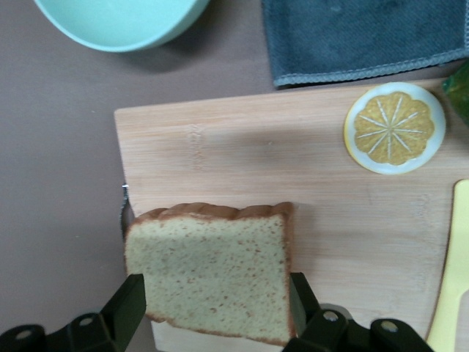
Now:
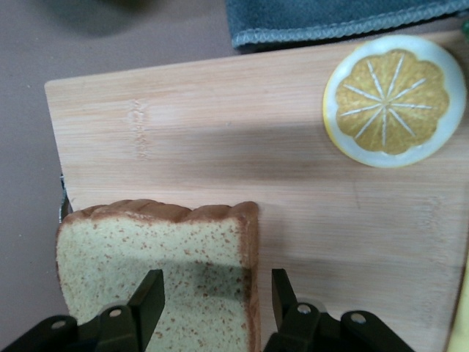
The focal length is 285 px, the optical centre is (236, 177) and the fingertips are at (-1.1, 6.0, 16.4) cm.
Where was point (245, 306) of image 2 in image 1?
[285, 282]
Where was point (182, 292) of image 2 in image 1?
[235, 274]
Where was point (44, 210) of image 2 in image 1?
[101, 214]
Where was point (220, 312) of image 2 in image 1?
[265, 288]
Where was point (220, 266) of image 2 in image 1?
[267, 252]
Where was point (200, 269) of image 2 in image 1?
[250, 255]
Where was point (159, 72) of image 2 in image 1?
[215, 103]
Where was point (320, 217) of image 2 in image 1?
[342, 212]
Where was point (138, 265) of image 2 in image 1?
[198, 254]
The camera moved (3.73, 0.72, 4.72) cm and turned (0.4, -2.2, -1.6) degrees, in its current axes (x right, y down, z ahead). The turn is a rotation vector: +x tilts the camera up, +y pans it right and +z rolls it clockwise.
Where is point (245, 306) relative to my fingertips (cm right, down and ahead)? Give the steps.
Match in image 1: (285, 282)
Lens distortion: small
With the camera's turn undone = (285, 282) rotated by (-0.4, 2.2, 1.6) degrees = (293, 287)
Parallax in x = 293 - 245 = 48 px
Pixels from centre = 293 - 236 = 57 px
Depth = (focal length · move right - pixels from centre · move ahead) / parallax = (285 · 3.73 - 57 · 4.72) / 48 = (1063.05 - 269.04) / 48 = 794.01 / 48 = 16.5 cm
Right of the camera = (x - centre x) · depth / focal length = (245 - 236) · 16.5 / 285 = 0.5 cm
Down from the camera = (y - centre y) · depth / focal length = (306 - 177) · 16.5 / 285 = 7.5 cm
From the fingertips = (right, down, depth) - fingertips = (0.5, 7.5, 16.5) - (-1.1, 6.0, 16.4) = (1.6, 1.5, 0.1) cm
Between the fingers? maybe
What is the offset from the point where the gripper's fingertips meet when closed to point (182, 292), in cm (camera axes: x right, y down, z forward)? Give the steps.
Match in image 1: (235, 274)
Lens distortion: small
With the camera's turn undone = (235, 274) rotated by (-0.4, 2.2, 1.6) degrees = (243, 276)
Parallax in x = 243 - 182 = 61 px
Pixels from centre = 243 - 236 = 7 px
Depth = (focal length · move right - pixels from centre · move ahead) / parallax = (285 · 3.73 - 7 · 4.72) / 61 = (1063.05 - 33.04) / 61 = 1030.01 / 61 = 16.9 cm
Right of the camera = (x - centre x) · depth / focal length = (182 - 236) · 16.9 / 285 = -3.2 cm
Down from the camera = (y - centre y) · depth / focal length = (292 - 177) · 16.9 / 285 = 6.8 cm
From the fingertips = (right, down, depth) - fingertips = (-3.2, 6.8, 16.9) - (-1.1, 6.0, 16.4) = (-2.1, 0.8, 0.5) cm
Between the fingers? maybe
